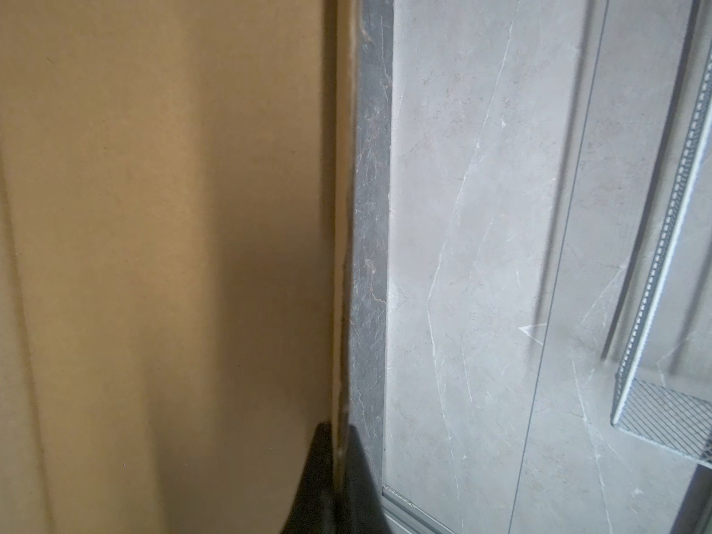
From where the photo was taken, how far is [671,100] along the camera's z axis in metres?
0.329

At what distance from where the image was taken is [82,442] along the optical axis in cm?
12.2

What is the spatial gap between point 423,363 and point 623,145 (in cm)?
38.2

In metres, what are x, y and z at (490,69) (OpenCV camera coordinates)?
(0.165, -0.228, 0.378)

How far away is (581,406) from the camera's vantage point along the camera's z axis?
1.424 ft

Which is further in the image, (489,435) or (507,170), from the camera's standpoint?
(489,435)

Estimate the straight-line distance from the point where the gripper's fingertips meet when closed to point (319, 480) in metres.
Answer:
0.027

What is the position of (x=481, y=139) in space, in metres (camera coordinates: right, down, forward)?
(0.165, -0.157, 0.405)

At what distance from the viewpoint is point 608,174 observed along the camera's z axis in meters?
0.363

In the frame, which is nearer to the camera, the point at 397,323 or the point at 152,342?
the point at 152,342

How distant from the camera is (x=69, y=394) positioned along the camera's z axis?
0.119 metres

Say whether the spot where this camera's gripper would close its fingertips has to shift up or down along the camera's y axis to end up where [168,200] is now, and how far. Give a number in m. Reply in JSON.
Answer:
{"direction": "up", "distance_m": 0.071}

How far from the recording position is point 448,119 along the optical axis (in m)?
0.414

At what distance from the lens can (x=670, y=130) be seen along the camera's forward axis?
334mm

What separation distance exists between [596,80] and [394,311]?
380mm

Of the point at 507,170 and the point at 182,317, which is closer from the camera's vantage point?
the point at 182,317

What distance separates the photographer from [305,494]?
65 mm

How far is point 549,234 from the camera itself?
400mm

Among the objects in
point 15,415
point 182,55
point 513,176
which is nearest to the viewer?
point 182,55

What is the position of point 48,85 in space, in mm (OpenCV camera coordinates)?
(-105, -58, 97)

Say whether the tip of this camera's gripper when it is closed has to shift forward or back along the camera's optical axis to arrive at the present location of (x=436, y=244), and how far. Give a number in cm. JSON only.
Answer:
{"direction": "forward", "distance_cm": 37.1}

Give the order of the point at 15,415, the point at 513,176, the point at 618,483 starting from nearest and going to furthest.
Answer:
the point at 15,415, the point at 513,176, the point at 618,483

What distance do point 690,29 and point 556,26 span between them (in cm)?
11.6

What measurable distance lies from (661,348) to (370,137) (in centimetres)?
41.9

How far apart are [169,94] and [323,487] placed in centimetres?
11.1

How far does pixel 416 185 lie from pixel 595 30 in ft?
0.787

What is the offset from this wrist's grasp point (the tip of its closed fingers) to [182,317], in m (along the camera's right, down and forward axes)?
(-0.058, -0.034, 0.008)
